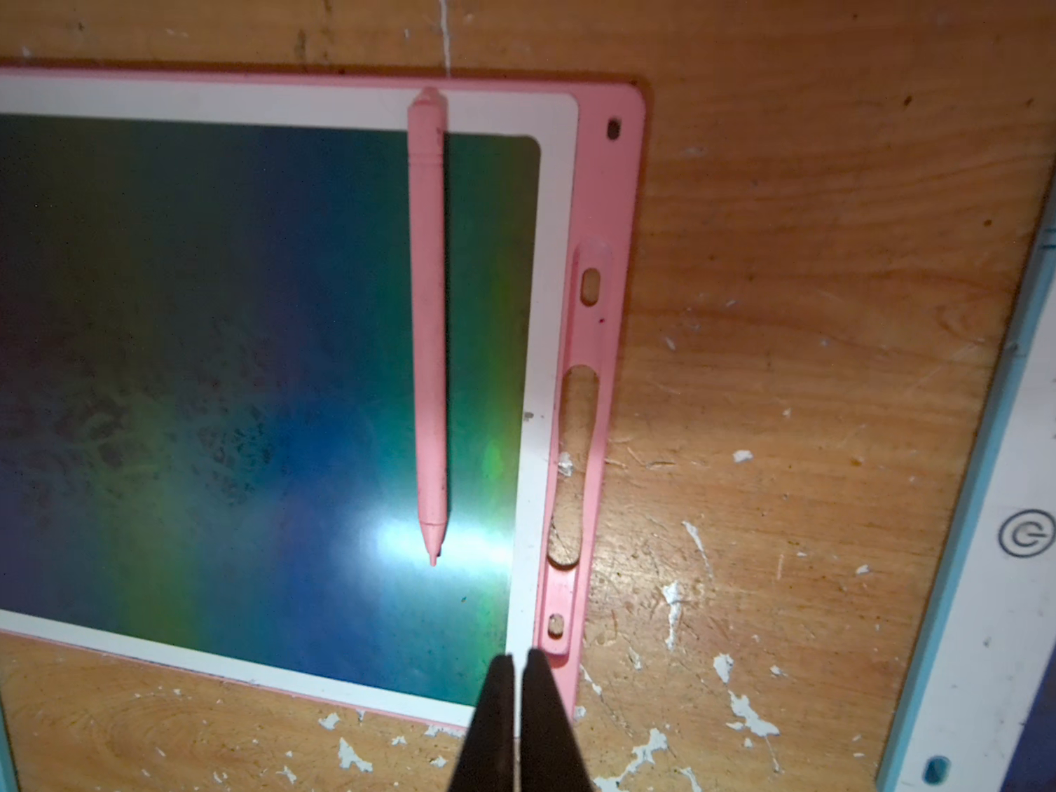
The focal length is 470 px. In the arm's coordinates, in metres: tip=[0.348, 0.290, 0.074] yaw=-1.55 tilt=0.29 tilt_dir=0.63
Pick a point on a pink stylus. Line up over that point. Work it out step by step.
Pink stylus: at (429, 106)
Going straight down, the gripper lands at: (554, 542)
Error right in the image: about -0.034 m
Error up in the image: about 0.115 m
Image right, in the arm's axes = (cos(yaw), sin(yaw)) = (cos(-1.55), sin(-1.55)) = (0.021, -1.000)
Image up, in the arm's axes = (-sin(yaw), cos(yaw)) = (1.000, 0.021)
Move = error right * image right + error up * image up = -0.034 * (0.021, -1.000) + 0.115 * (1.000, 0.021) = (0.114, 0.036) m
Target = tip + move = (0.348, 0.290) + (0.114, 0.036) = (0.462, 0.326) m
Distance to move = sqrt(0.114^2 + 0.036^2) = 0.120 m
Lined up to begin with (within 0.02 m)? 0.120 >= 0.02, so no
